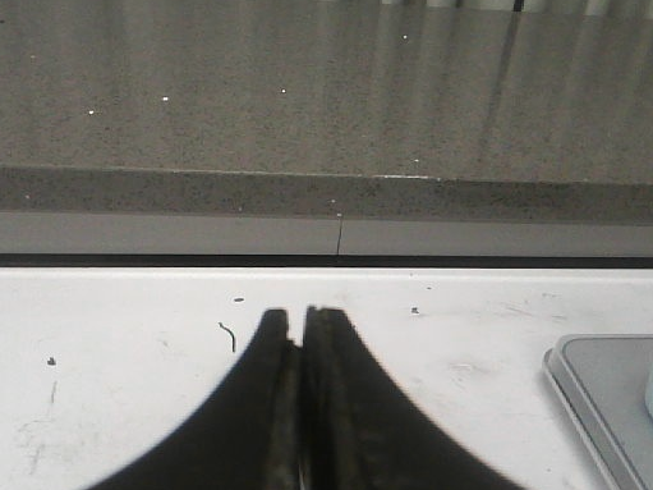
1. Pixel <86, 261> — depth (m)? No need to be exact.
0.54
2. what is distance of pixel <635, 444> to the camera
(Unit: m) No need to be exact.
0.38
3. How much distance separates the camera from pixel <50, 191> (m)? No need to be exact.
0.49
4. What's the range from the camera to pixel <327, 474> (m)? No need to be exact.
0.08
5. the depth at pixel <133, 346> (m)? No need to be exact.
0.46
